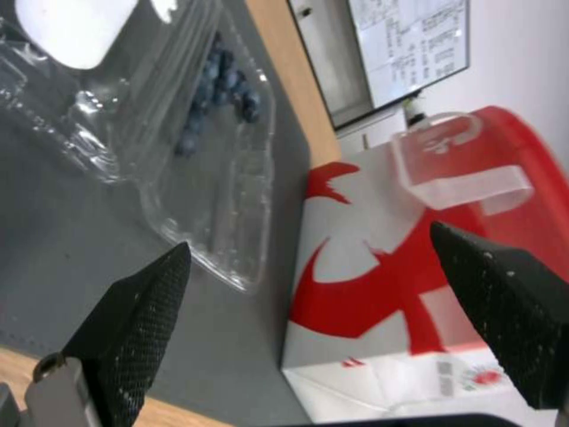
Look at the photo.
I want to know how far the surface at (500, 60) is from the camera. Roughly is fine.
226cm
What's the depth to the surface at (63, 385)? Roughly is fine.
6cm
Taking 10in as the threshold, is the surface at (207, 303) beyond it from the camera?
no
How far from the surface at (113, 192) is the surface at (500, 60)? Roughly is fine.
293cm
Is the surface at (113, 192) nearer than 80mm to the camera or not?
no
